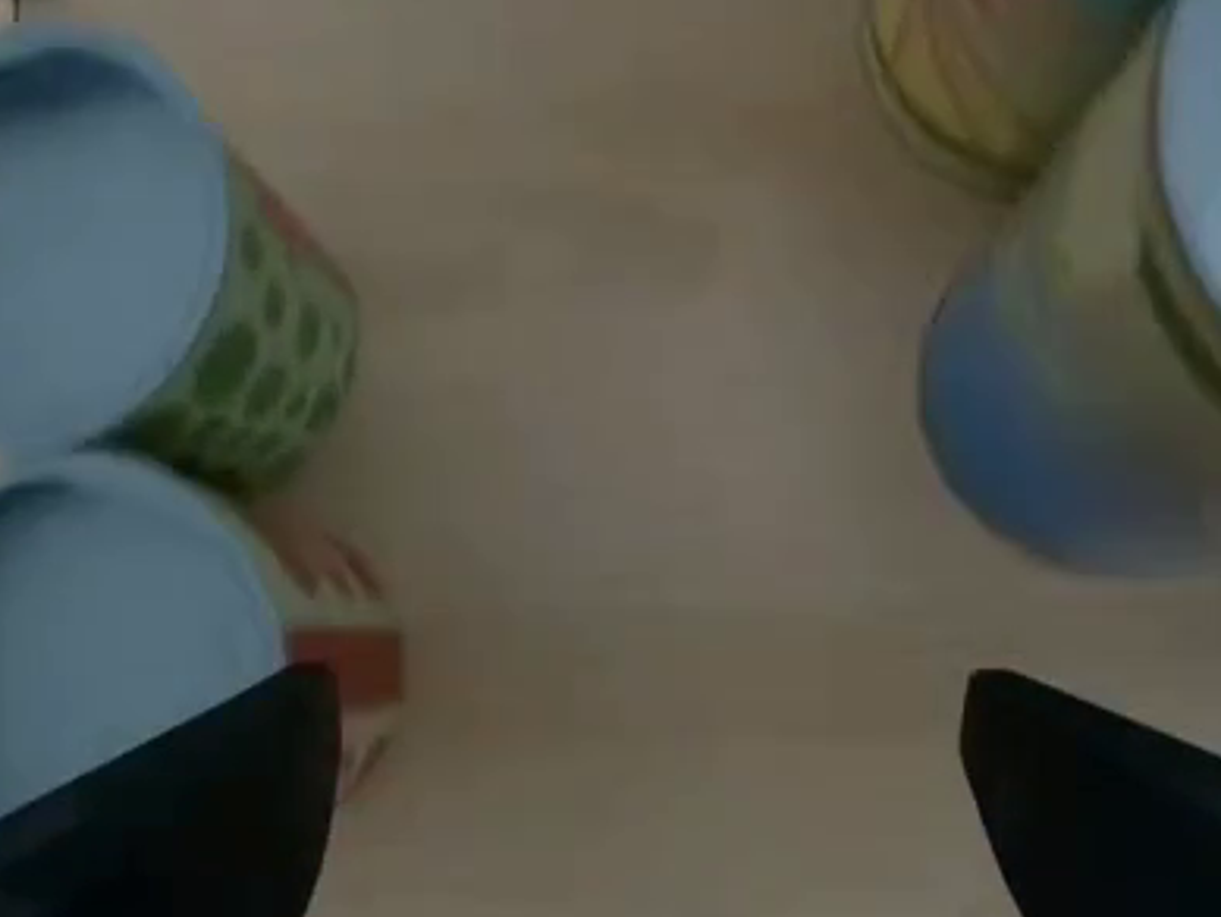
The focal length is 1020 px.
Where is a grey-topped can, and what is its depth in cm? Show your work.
Location: (76, 287)
Endpoints: (60, 449), (120, 39)
Size in pixels = √((120 - 60)² + (449 - 39)²) = 414 px
Actual size ≈ 6.2 cm
Distance = focal length · actual size / size in pixels = 1020 · 6.2 / 414 = 15.3 cm
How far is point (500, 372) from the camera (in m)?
0.194
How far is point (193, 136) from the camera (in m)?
0.146
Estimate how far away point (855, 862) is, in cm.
17.8
